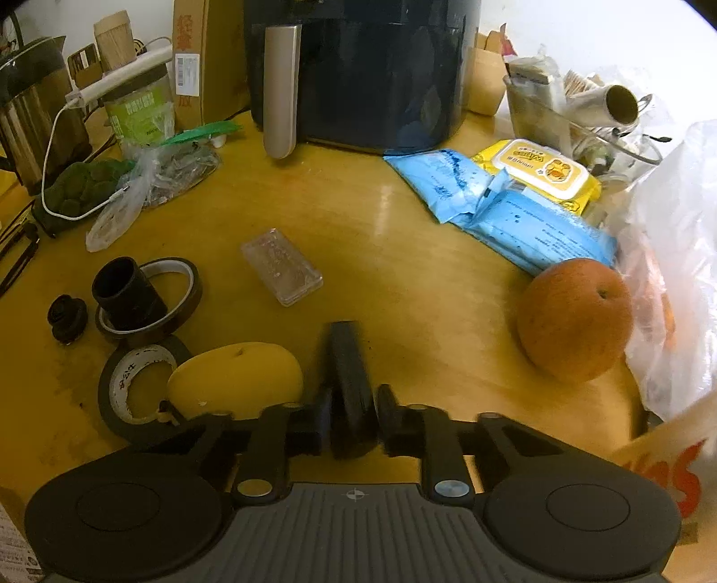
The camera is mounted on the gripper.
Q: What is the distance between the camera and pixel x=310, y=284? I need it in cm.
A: About 23.1 cm from the camera.
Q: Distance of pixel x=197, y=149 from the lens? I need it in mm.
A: The camera is 334 mm from pixel x=197, y=149.
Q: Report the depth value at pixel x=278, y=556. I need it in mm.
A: Maybe 40 mm.
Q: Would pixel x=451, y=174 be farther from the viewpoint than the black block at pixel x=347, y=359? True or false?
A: true
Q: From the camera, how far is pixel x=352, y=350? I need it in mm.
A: That's 141 mm.
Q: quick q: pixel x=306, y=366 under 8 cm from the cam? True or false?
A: false
